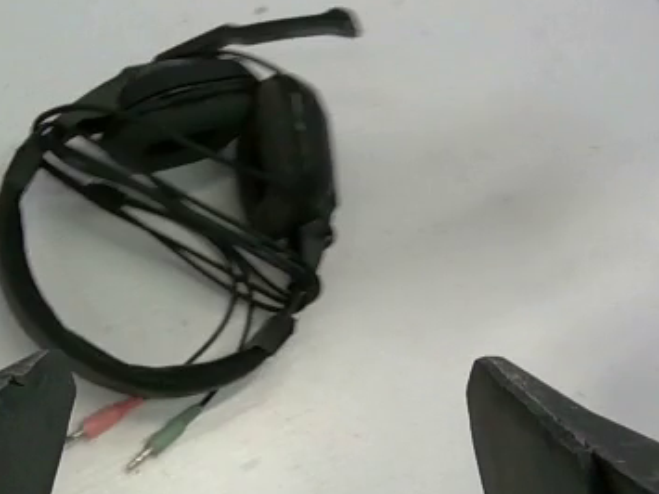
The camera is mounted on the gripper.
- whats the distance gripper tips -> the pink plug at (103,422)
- 0.230 m.
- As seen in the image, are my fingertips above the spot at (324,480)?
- Yes.
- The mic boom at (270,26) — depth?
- 0.482 m.
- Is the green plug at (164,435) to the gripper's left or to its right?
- Left.
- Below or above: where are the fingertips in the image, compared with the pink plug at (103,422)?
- Above.
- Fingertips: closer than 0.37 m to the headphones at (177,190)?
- Yes.
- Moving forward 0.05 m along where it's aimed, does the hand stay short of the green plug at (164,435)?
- Yes.
